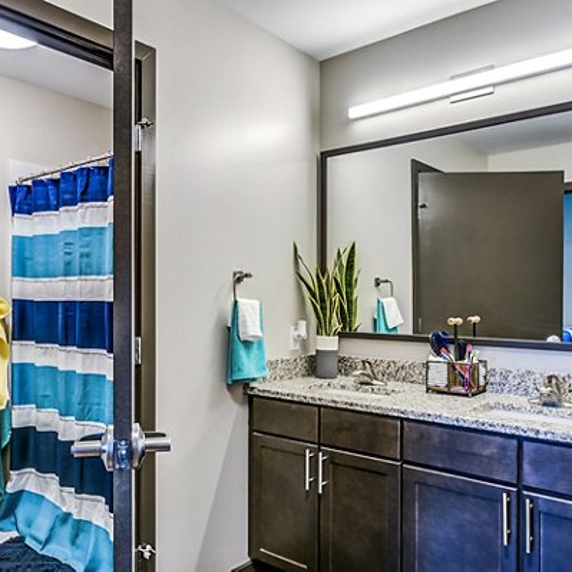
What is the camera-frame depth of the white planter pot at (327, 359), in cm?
268.4
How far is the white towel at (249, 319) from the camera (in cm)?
232.4
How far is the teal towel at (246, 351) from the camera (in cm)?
233.3
